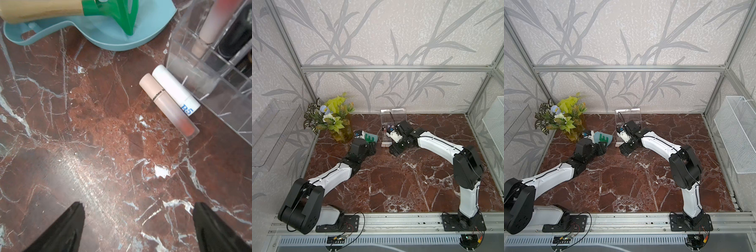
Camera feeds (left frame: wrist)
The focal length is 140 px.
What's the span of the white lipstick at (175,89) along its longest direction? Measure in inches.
About 2.7 in.
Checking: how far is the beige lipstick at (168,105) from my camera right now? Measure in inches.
About 6.7 in.
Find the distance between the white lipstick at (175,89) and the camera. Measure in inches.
About 6.7 in.
